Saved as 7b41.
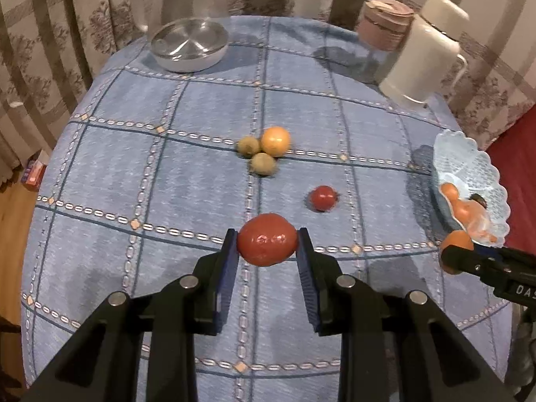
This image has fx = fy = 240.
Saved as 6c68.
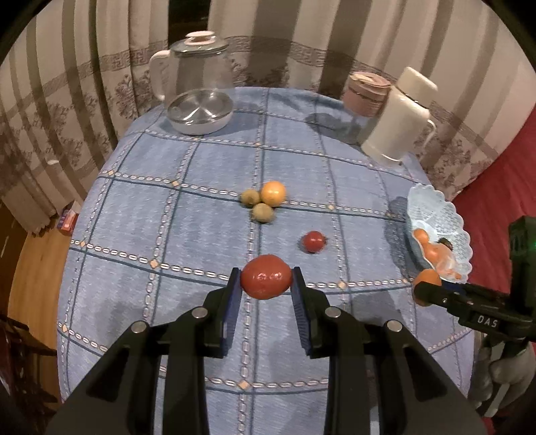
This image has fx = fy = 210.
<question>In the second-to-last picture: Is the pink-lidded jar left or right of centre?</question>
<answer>right</answer>
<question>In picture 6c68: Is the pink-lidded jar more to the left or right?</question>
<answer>right</answer>
